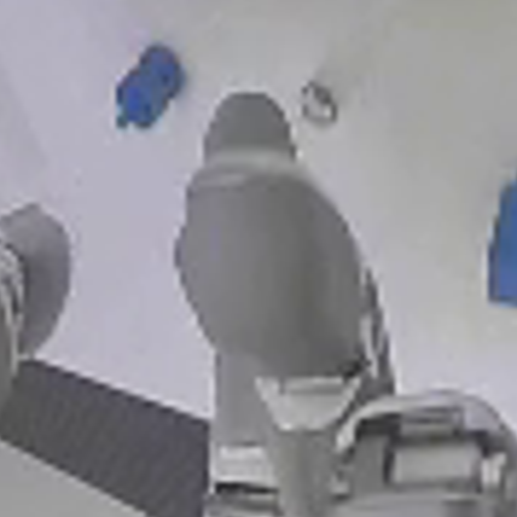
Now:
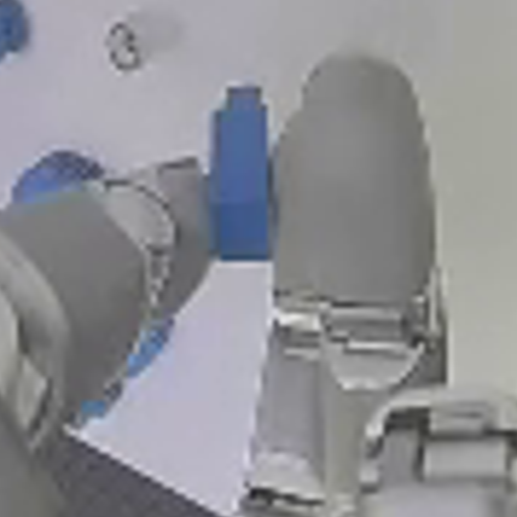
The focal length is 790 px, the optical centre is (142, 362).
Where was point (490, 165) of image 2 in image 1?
out of view
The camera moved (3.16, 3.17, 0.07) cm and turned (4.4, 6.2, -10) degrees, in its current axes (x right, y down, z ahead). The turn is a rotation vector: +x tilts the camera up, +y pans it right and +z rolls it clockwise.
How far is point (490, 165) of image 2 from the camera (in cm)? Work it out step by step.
Same point in image 1: out of view, so can't triangulate
Estimated depth ≈ 14.2 cm
